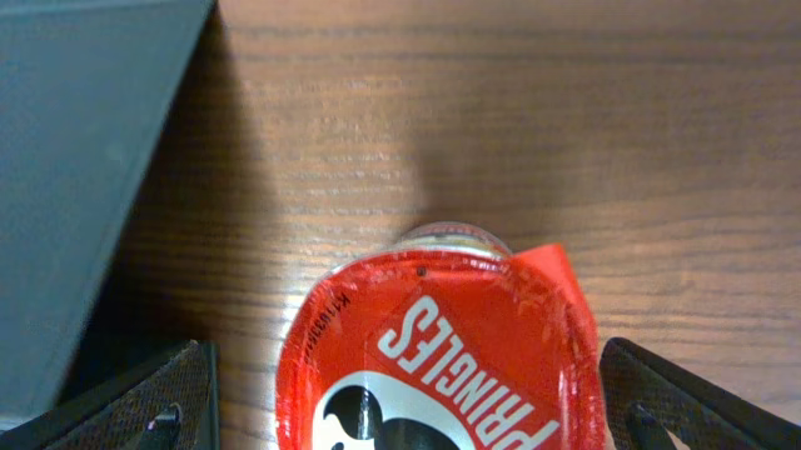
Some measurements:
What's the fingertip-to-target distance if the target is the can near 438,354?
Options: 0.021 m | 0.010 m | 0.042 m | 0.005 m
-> 0.021 m
